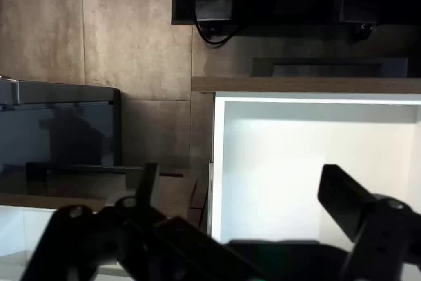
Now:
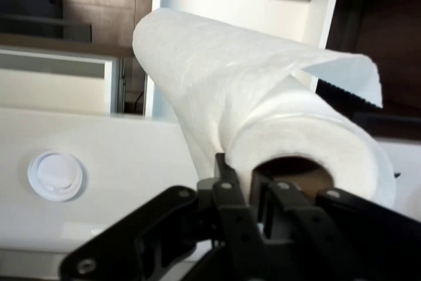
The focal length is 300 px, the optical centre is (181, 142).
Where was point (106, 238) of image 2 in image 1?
on the gripper
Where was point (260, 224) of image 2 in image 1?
on the gripper
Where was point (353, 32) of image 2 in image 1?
out of view
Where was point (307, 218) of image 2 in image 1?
on the gripper
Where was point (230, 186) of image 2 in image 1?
on the gripper
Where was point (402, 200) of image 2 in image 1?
out of view
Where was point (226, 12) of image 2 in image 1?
[303, 140]
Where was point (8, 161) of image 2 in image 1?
out of view
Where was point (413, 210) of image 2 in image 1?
out of view
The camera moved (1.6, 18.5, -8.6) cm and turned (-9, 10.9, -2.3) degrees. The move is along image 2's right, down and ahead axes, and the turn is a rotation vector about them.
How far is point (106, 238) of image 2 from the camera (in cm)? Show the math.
Same point in image 1: it moves with the camera, so can't triangulate
Depth by eye ≈ 9.4 cm
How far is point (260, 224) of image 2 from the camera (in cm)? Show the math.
Same point in image 1: it moves with the camera, so can't triangulate
Depth by eye ≈ 13.3 cm
